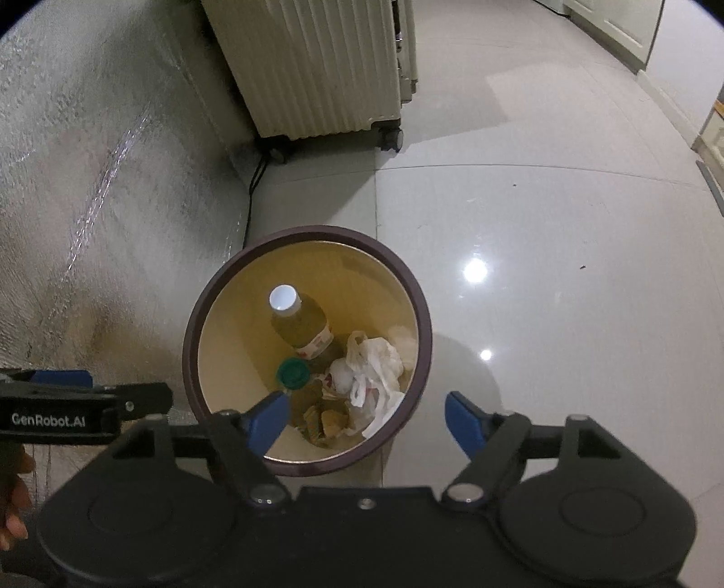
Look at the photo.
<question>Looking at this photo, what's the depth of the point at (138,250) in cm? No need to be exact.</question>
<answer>35 cm</answer>
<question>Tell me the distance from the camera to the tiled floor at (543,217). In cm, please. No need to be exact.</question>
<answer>62 cm</answer>
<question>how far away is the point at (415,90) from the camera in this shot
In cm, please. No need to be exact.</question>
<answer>85 cm</answer>
